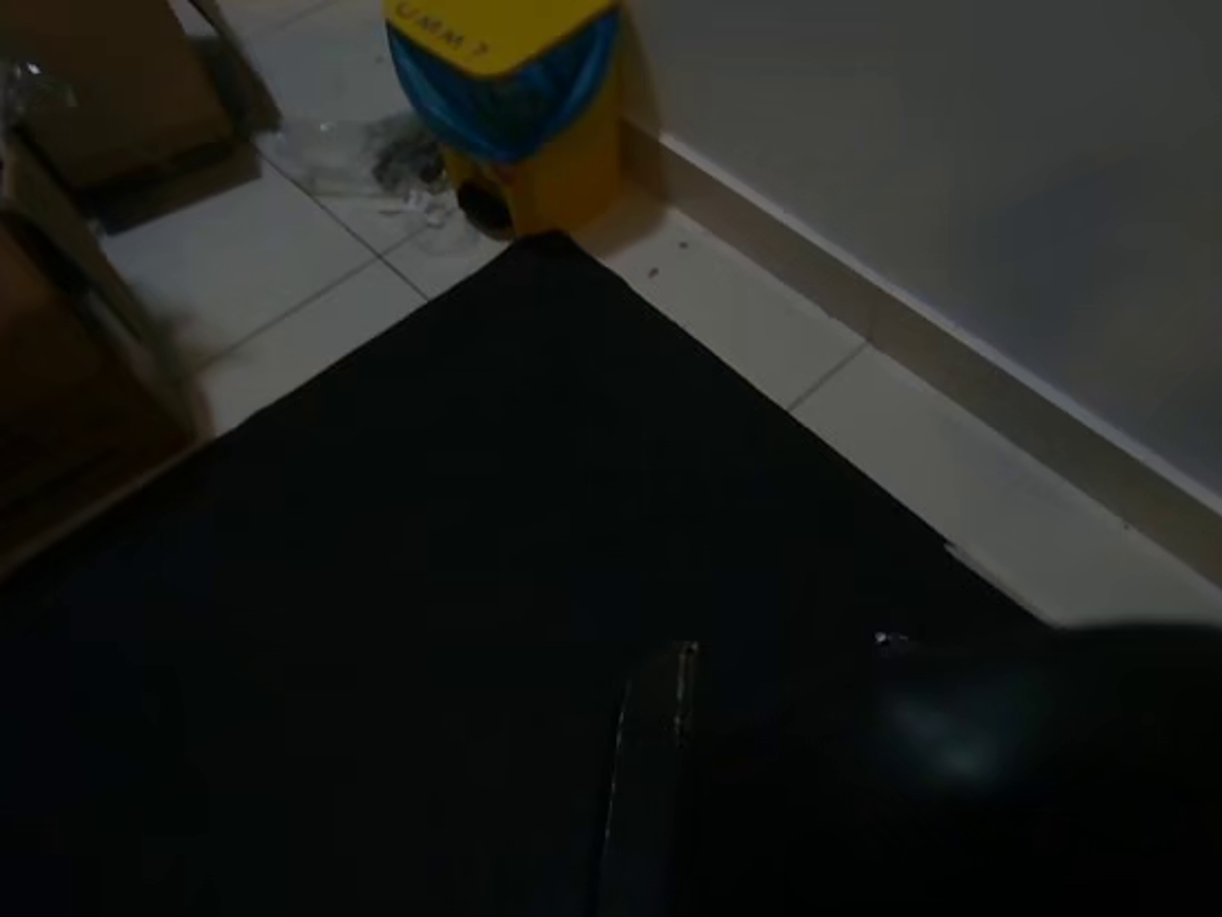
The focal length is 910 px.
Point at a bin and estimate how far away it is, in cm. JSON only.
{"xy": [506, 103], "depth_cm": 95.8}
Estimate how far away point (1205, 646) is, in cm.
11.0
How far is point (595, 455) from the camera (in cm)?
98.4
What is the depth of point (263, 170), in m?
1.209
